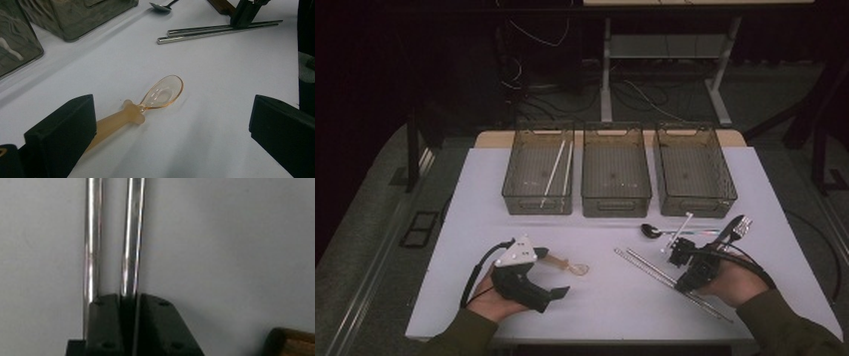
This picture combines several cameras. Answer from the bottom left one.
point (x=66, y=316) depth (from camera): 10 centimeters.
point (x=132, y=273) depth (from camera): 10 centimeters.
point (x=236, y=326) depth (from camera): 11 centimeters.
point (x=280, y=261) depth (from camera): 11 centimeters.
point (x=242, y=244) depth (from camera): 10 centimeters.
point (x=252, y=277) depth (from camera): 11 centimeters.
